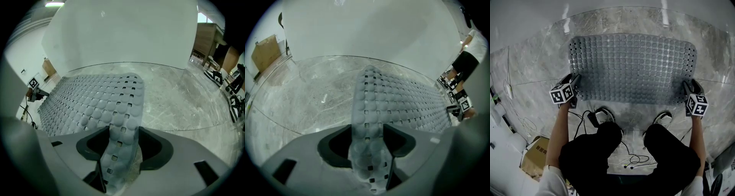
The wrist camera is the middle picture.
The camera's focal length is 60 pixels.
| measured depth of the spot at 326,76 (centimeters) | 16.0 |
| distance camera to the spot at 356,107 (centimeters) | 12.1 |
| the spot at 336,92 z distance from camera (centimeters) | 13.8 |
